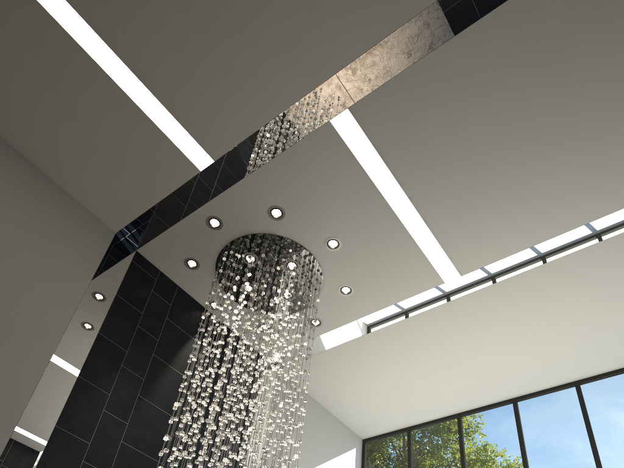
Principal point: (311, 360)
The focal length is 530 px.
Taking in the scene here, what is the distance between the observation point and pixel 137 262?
20.2 ft

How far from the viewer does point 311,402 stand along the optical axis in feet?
26.8

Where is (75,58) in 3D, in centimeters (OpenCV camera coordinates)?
(-203, -260, 453)

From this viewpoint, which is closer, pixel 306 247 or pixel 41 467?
pixel 41 467

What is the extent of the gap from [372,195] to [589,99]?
201 cm

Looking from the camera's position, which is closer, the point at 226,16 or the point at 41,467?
the point at 226,16

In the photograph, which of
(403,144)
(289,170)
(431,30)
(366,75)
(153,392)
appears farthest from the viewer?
(153,392)

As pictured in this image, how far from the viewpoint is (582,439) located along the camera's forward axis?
6813mm

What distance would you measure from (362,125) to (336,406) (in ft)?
15.1

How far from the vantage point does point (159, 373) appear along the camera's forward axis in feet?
19.3

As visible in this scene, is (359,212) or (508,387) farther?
(508,387)

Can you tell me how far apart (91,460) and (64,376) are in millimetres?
823

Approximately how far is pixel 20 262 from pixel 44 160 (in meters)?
1.19

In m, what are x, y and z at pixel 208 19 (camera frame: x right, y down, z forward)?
(-0.82, -2.72, 4.19)

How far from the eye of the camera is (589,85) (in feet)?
14.1

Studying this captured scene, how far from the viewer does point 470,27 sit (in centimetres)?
406

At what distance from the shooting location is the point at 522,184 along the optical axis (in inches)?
199

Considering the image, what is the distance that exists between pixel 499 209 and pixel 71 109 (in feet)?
13.9

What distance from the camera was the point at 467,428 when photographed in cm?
798

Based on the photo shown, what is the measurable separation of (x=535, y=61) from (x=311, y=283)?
314 centimetres

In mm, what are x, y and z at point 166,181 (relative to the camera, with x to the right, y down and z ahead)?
(-1495, -1841, 5405)

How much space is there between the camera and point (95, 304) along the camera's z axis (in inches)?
215

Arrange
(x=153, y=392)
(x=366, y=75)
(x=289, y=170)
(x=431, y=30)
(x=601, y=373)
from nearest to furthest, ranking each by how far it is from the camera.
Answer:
(x=431, y=30), (x=366, y=75), (x=289, y=170), (x=153, y=392), (x=601, y=373)
